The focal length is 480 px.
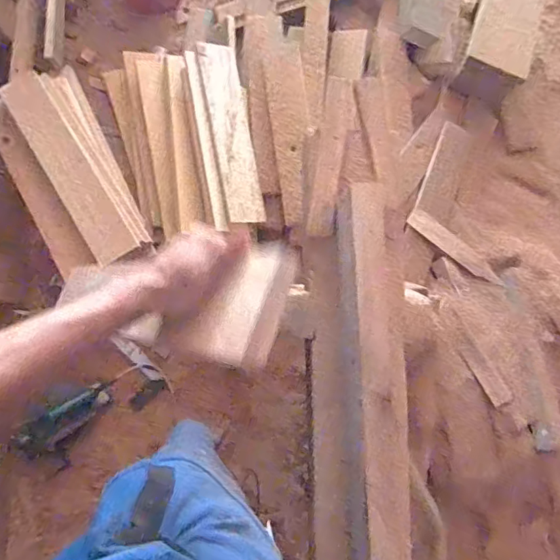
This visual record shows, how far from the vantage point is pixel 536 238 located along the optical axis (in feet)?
5.015

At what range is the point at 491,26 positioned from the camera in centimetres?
153.1

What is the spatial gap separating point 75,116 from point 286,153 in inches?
22.94

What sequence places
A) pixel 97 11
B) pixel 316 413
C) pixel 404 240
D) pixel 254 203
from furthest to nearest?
pixel 97 11
pixel 404 240
pixel 254 203
pixel 316 413

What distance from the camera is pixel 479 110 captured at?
1645mm

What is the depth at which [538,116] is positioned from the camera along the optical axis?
1800 millimetres

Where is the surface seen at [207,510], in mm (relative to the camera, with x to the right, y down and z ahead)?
(-79, 251, 501)

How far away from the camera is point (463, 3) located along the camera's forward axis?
1.771m

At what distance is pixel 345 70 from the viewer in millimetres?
1552

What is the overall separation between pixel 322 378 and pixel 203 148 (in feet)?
2.953

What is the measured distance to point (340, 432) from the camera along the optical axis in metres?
0.662

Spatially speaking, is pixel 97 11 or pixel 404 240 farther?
pixel 97 11

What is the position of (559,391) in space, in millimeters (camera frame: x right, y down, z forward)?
(844, 337, 1412)

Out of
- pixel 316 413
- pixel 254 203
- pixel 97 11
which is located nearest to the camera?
pixel 316 413

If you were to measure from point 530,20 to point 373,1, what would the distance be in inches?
19.28

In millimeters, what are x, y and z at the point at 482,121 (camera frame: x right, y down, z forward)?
(693, -538, 1665)

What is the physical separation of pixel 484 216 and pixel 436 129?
0.344 metres

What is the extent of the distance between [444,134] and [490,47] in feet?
0.937

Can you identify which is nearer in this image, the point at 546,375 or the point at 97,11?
the point at 546,375

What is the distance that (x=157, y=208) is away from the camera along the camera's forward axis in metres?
1.389

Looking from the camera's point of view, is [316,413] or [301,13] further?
[301,13]

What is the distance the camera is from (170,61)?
4.809 ft

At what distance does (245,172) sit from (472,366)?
851 millimetres
